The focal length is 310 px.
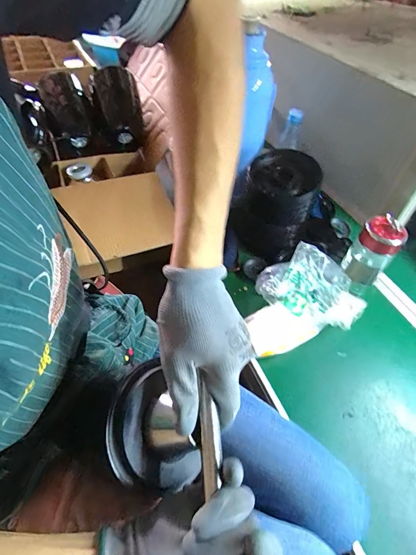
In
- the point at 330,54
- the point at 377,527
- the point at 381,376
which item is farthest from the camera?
the point at 330,54

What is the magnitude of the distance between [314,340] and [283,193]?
0.288 metres

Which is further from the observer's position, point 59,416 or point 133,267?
point 133,267

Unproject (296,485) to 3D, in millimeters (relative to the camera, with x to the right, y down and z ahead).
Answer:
(95, 224, 335)

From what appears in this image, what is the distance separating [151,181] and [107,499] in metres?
0.629

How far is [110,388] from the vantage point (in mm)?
382

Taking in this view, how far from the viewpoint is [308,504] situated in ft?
1.069

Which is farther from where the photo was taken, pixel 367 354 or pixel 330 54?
pixel 330 54

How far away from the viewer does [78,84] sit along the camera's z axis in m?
0.804

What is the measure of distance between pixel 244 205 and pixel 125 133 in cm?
40.2

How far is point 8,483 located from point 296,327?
0.431 m

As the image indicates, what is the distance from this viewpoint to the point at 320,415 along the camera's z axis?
503 millimetres

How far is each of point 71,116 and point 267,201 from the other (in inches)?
21.51

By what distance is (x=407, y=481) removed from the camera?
443 mm

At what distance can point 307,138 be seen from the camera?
93.2 centimetres

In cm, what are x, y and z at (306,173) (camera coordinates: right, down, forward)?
(19.4, -20.4, 61.4)

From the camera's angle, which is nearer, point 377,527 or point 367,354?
point 377,527

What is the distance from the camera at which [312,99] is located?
0.791m

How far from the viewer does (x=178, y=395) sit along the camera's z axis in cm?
25.0

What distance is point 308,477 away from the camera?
33.8 cm

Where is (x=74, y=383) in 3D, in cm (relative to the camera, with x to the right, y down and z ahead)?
(-16.2, 12.9, 38.0)

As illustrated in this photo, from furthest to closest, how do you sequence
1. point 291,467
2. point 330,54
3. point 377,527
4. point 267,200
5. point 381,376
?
point 330,54, point 267,200, point 381,376, point 377,527, point 291,467

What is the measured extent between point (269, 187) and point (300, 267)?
0.194 metres
